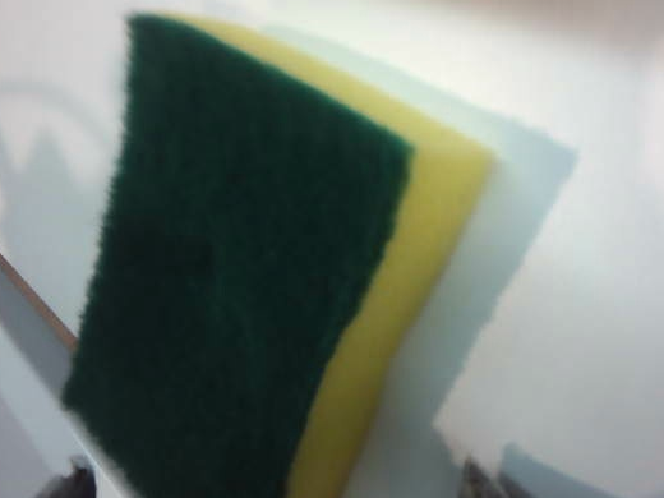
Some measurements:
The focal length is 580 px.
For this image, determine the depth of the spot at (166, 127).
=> 11.2 cm
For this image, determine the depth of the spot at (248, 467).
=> 10.9 cm
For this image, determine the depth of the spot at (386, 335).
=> 10.5 cm
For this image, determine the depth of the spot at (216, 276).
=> 10.8 cm
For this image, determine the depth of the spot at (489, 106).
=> 9.7 cm
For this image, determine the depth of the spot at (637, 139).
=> 8.3 cm
